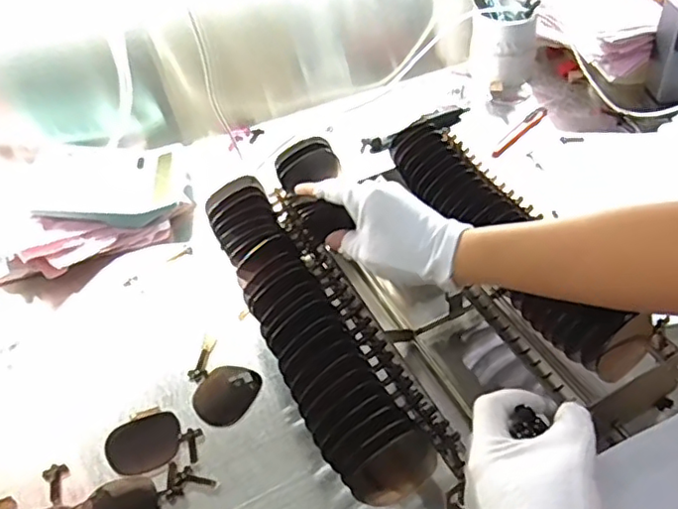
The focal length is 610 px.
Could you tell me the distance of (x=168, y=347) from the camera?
0.552 metres

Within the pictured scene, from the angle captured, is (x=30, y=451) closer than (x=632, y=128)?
Yes

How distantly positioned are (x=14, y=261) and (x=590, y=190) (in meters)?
0.599

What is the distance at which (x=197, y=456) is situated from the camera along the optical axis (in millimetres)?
473

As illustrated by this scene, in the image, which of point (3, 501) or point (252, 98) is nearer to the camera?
point (3, 501)

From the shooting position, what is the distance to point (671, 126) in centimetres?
71.8

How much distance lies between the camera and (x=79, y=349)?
1.874 feet

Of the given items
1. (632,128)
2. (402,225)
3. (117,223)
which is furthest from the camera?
(632,128)

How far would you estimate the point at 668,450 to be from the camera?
0.372 meters

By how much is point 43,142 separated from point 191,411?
425 millimetres

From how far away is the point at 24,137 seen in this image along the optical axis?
77.0cm

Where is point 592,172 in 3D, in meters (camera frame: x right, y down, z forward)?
(0.297, -0.097, 0.690)

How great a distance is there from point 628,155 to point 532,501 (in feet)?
1.744

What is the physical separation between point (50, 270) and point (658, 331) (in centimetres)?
54.4

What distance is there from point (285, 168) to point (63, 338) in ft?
0.831

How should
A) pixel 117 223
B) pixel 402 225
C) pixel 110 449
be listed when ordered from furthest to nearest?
pixel 117 223
pixel 110 449
pixel 402 225

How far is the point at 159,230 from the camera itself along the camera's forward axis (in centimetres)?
66.9

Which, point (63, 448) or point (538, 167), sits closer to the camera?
point (63, 448)

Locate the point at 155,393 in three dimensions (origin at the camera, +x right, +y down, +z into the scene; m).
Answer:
(-0.146, 0.112, 0.518)

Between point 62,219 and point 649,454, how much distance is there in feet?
1.869

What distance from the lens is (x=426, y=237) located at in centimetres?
43.4

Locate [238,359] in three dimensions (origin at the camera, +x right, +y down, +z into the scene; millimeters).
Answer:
(-83, 89, 534)

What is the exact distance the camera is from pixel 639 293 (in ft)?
1.139
